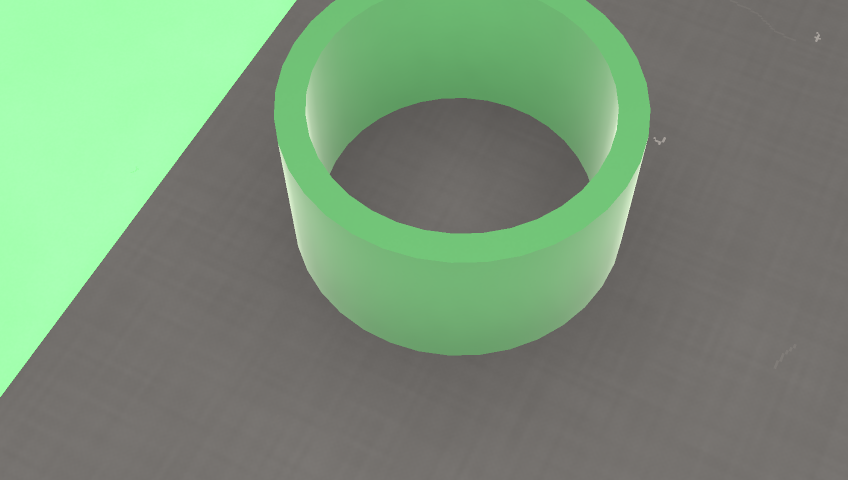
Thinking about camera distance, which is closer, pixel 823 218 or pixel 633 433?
pixel 633 433

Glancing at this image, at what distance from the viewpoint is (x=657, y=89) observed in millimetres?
350

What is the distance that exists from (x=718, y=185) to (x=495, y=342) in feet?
0.271

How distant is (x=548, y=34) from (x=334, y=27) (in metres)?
0.057

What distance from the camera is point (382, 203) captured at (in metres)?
0.330

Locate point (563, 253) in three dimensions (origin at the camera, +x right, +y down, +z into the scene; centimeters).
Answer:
(3.2, 0.3, 27.3)

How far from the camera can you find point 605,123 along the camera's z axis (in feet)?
1.002

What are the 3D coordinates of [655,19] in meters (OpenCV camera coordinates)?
(0.071, -0.068, 0.364)

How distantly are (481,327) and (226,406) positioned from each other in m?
0.068

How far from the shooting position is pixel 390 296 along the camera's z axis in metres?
0.285

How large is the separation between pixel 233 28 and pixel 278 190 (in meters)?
0.063

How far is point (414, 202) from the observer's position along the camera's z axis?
330 mm

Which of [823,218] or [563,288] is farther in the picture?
[823,218]

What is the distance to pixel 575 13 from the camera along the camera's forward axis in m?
0.302

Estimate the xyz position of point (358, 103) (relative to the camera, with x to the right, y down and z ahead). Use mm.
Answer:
(-18, -38, 331)

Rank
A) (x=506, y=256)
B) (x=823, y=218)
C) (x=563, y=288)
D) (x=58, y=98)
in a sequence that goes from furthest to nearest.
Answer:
1. (x=58, y=98)
2. (x=823, y=218)
3. (x=563, y=288)
4. (x=506, y=256)

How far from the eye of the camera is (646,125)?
28.3 centimetres

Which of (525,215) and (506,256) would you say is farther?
(525,215)

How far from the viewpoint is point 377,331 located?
12.05 inches

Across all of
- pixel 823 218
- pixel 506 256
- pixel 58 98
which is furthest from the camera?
pixel 58 98

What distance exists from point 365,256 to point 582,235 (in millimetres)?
50

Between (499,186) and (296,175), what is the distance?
75mm

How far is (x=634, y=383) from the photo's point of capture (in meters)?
0.301
